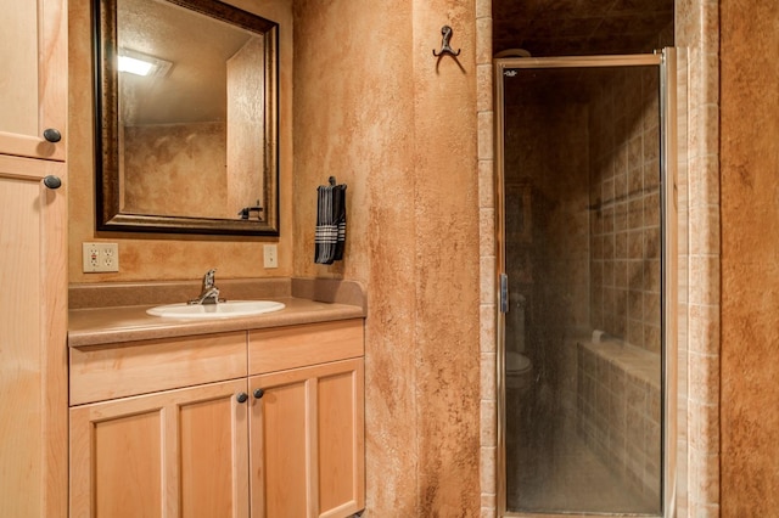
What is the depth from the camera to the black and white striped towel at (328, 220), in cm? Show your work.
Edge pixels: (333, 177), (328, 264)
Actual size parallel to the image plane ≈ 34.9 cm
Size in the image = √((333 - 328)² + (264 - 177)²) = 87 px
Focal length ≈ 420 px
Depth = focal length · actual size / size in the image = 420 · 34.9 / 87 = 168.5 cm
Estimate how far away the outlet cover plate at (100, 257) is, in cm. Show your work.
Edge pixels: (82, 257), (119, 257)
Actual size parallel to the image plane ≈ 13.9 cm
Size in the image = 119 - 82 = 37 px
Depth = focal length · actual size / size in the image = 420 · 13.9 / 37 = 157.8 cm
